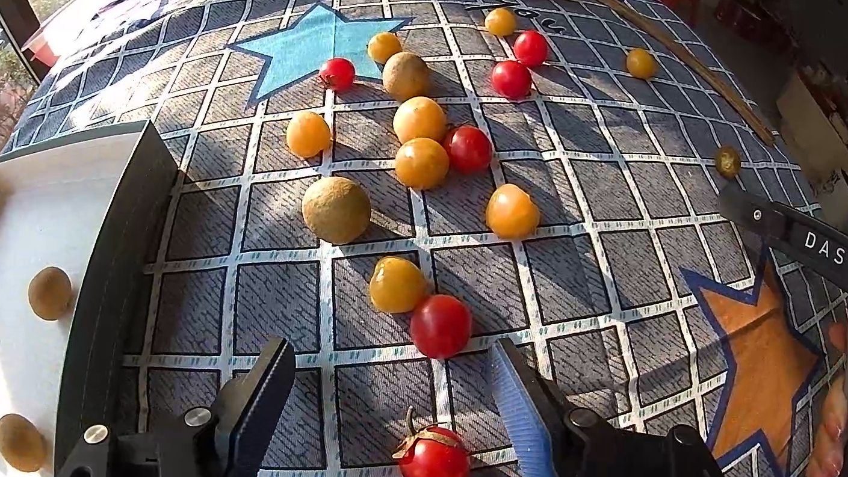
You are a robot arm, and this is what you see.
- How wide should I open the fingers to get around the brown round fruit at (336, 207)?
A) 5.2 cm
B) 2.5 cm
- B)
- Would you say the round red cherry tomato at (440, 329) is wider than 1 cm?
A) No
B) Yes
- B)
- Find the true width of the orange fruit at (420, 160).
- 2.2 cm.
